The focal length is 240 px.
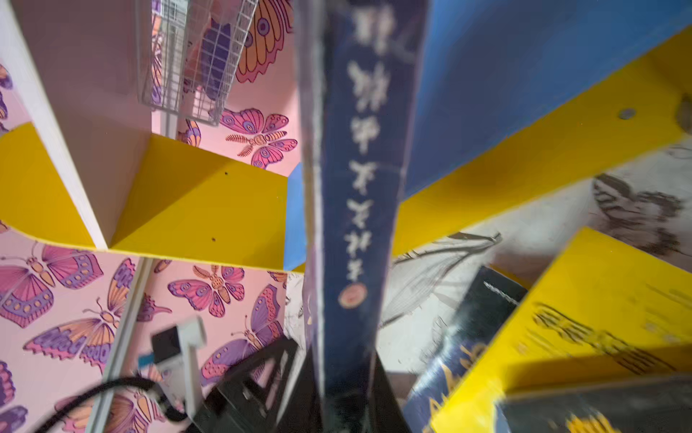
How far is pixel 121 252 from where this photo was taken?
0.34 meters

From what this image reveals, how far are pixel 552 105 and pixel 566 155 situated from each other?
129mm

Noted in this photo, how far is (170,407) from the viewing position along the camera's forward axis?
240mm

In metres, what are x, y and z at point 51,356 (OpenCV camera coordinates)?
(-0.623, 0.295, 0.525)

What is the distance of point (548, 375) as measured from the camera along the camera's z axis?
18.8 cm

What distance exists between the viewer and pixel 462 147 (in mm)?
199

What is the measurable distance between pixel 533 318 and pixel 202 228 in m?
0.45

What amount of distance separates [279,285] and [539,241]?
74.9 cm

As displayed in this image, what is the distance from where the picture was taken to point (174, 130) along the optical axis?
543mm

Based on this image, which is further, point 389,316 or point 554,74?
point 389,316

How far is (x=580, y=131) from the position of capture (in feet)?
0.79

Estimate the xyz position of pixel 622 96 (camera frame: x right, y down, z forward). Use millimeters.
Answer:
(257, -97, 221)

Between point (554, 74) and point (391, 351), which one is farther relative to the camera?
point (391, 351)

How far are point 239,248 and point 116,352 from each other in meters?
0.44

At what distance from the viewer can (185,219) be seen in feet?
1.31

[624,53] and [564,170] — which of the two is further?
[564,170]

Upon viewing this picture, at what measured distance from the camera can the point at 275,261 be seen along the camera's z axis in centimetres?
45.8

